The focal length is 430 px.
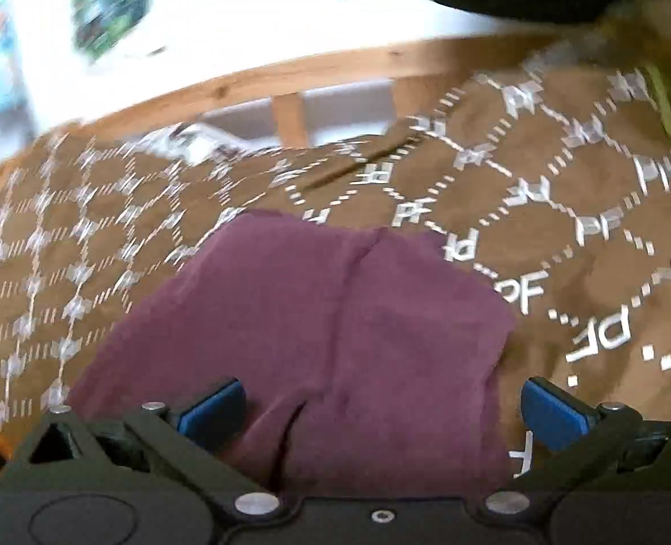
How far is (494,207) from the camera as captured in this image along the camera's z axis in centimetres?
30.4

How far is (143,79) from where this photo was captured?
73.4 centimetres

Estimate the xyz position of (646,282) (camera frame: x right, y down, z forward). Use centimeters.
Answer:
(15.4, 0.5, 17.2)

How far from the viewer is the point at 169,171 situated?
0.599m

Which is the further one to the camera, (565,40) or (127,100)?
(127,100)

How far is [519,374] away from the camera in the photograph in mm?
175

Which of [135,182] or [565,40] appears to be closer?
[565,40]

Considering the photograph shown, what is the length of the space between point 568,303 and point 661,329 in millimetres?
63

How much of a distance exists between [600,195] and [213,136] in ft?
2.000

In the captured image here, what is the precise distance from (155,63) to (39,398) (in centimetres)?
66.6

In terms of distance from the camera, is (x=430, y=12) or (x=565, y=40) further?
(x=430, y=12)

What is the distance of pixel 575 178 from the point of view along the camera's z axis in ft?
0.906

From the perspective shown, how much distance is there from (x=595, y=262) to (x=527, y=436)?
11.5 centimetres

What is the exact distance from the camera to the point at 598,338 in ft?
0.521

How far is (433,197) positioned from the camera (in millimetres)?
354

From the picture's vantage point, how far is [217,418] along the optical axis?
115 mm

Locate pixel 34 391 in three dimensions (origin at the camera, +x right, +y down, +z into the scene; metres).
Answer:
(-0.282, 0.106, 0.311)
